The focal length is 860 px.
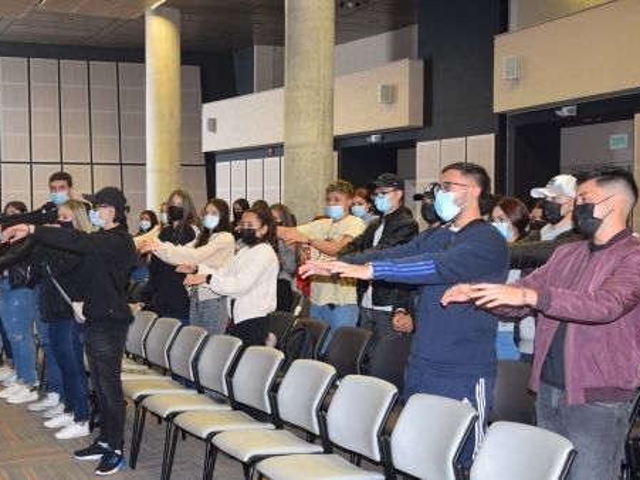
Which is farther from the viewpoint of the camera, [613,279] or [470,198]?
[470,198]

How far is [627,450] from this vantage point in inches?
146

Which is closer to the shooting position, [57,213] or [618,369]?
[618,369]

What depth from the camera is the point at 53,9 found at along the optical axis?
13.3m

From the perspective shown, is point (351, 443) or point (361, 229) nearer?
point (351, 443)

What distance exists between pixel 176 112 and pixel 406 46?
176 inches

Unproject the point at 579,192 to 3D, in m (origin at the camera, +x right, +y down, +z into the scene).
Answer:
(0.94, -0.17, 3.18)

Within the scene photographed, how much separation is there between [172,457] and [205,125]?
47.0 feet

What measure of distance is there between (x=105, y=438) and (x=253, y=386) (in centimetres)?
119

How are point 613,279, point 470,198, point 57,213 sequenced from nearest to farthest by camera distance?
1. point 613,279
2. point 470,198
3. point 57,213

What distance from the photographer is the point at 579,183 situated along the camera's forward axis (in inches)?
127

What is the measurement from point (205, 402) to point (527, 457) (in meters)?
2.45

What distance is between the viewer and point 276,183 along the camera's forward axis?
54.0ft

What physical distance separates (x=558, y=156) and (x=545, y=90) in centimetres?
145

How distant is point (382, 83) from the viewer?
1330 cm

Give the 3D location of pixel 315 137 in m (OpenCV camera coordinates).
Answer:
(-0.05, -1.12, 9.45)

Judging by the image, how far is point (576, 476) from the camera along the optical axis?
3061 mm

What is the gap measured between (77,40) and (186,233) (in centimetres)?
1239

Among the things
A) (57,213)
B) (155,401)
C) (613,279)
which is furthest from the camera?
(57,213)

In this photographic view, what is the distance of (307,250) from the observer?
762 centimetres

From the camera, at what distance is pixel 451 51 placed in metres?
12.4

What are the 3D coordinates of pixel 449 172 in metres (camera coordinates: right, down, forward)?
(0.54, -0.28, 3.65)

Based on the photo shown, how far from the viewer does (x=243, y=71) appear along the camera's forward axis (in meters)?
19.5
